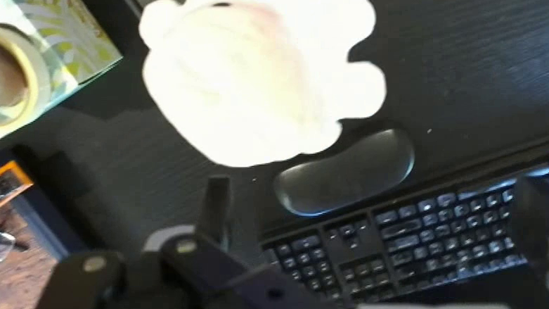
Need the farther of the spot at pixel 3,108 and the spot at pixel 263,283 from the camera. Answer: spot at pixel 3,108
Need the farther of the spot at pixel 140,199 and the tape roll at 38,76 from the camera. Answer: spot at pixel 140,199
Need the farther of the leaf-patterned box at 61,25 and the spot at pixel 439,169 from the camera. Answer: spot at pixel 439,169
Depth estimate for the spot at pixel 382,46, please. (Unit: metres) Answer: 0.577
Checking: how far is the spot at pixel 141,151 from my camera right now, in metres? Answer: 0.639
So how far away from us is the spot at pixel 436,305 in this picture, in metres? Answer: 0.658
